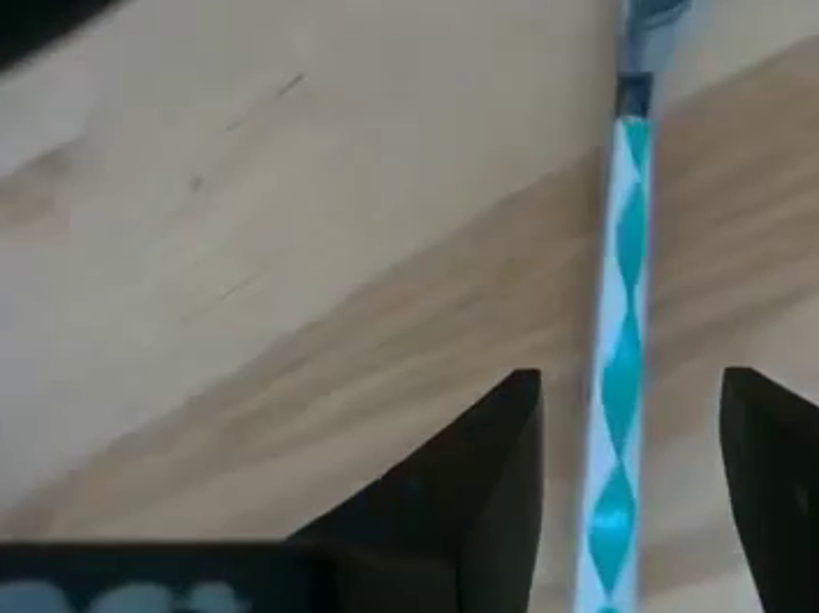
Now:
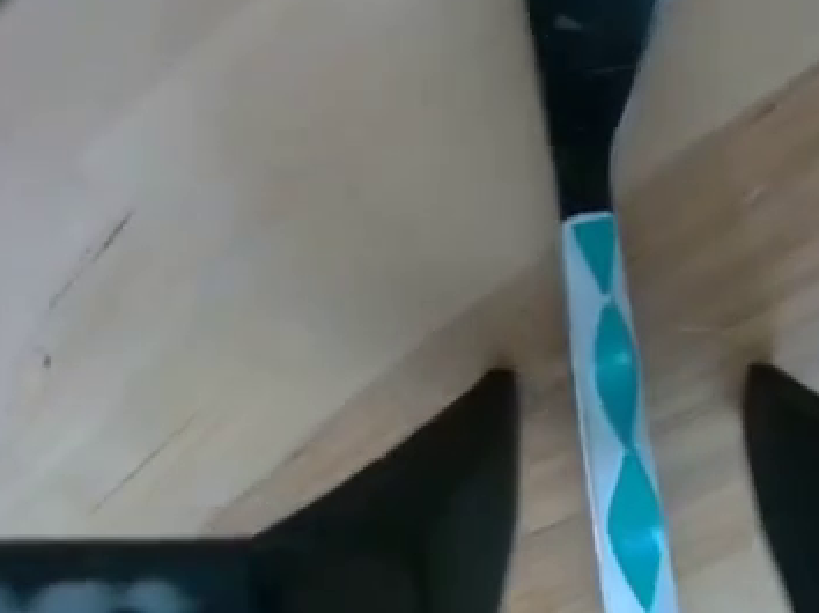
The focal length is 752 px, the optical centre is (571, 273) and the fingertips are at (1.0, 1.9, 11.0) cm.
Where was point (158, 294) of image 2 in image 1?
[302, 141]
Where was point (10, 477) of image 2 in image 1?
[127, 280]
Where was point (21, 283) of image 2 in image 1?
[202, 117]
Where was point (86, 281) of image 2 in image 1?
[256, 119]
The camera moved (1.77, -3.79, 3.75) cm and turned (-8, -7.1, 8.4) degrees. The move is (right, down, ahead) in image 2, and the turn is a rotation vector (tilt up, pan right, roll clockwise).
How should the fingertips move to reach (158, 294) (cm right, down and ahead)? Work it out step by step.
Same point in image 1: (302, 141)
Lens distortion: small
With the camera's turn undone = (302, 141) rotated by (8, 7.1, -8.4) degrees = (373, 71)
Disparity in y = 71 − 294 = -223 px
Pixels from centre = 71 − 273 = -202 px
Depth = (focal length × move down − pixels from centre × move ahead) ÷ disparity = (752 × (-3.79) − (-202) × 3.75) ÷ (-223) = (-2850.08 − (-757.5)) ÷ (-223) = -2092.58 ÷ (-223) = 9.4 cm
Right of the camera = (x − centre x) × depth ÷ focal length = (158 − 571) × 9.4 ÷ 752 = -5.2 cm
Down from the camera = (y − centre y) × depth ÷ focal length = (294 − 273) × 9.4 ÷ 752 = 0.3 cm
From the fingertips = (right, down, depth) − fingertips = (-5.2, 0.3, 9.4) − (1.0, 1.9, 11.0) = (-6.2, -1.6, -1.6) cm
Between the fingers? no
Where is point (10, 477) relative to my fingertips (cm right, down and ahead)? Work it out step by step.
Same point in image 1: (127, 280)
Lens distortion: small
With the camera's turn undone = (127, 280) rotated by (8, 7.1, -8.4) degrees = (241, 232)
Disparity in y = 232 − 477 = -245 px
Pixels from centre = 232 − 273 = -41 px
Depth = (focal length × move down − pixels from centre × move ahead) ÷ disparity = (752 × (-3.79) − (-41) × 3.75) ÷ (-245) = (-2850.08 − (-153.75)) ÷ (-245) = -2696.33 ÷ (-245) = 11.0 cm
Right of the camera = (x − centre x) × depth ÷ focal length = (10 − 571) × 11.0 ÷ 752 = -8.2 cm
Down from the camera = (y − centre y) × depth ÷ focal length = (477 − 273) × 11.0 ÷ 752 = 3.0 cm
From the fingertips = (right, down, depth) − fingertips = (-8.2, 3.0, 11.0) − (1.0, 1.9, 11.0) = (-9.2, 1.1, 0.0) cm
Between the fingers? no
